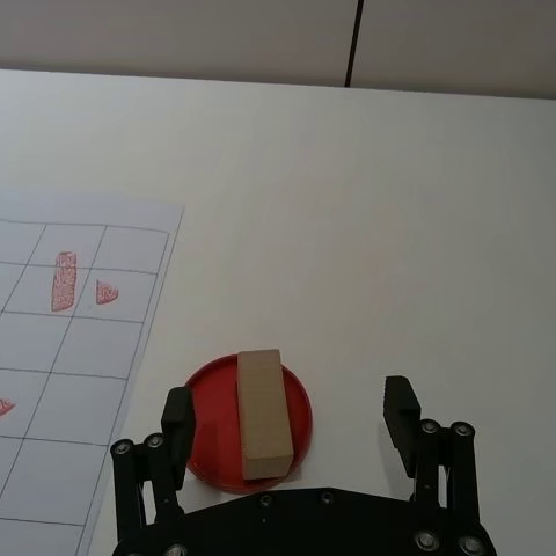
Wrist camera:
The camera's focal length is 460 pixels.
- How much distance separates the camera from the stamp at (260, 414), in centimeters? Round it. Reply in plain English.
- The range from the camera to the stamp at (260, 414) is 19 centimeters.
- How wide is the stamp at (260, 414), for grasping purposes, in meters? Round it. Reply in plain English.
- The stamp at (260, 414) measures 0.02 meters across.
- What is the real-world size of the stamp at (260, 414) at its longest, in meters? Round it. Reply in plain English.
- From one end to the other, the stamp at (260, 414) is roughly 0.05 meters.
